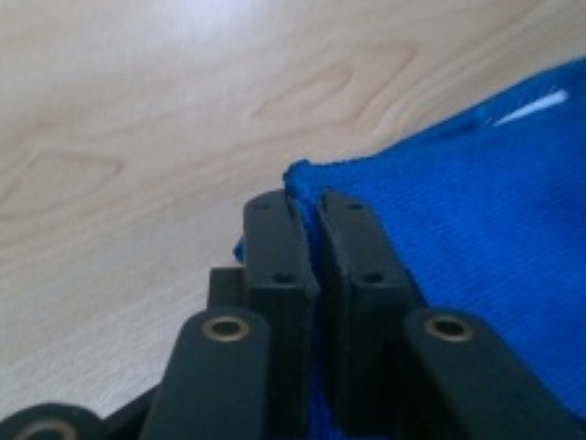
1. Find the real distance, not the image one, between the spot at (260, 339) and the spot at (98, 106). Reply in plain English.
That's roughly 97 millimetres.
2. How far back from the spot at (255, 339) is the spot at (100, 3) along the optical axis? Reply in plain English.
Close to 92 millimetres.
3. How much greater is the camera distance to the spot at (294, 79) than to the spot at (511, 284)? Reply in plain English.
Close to 39 millimetres.
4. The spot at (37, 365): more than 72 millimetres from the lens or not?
yep
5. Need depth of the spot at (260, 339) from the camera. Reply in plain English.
The spot at (260, 339) sits about 69 millimetres away.
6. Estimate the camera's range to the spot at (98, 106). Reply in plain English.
Looks like 142 millimetres.
